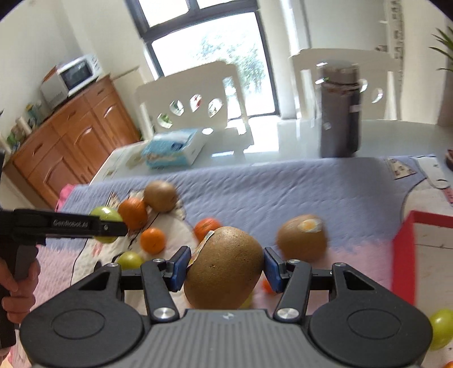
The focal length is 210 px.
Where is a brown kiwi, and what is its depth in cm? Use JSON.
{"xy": [224, 272], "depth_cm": 11.0}
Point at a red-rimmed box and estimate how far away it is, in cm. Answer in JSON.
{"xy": [405, 255], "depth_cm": 16.8}
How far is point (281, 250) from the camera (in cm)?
24.4
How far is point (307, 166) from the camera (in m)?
0.335
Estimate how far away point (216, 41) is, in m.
1.377
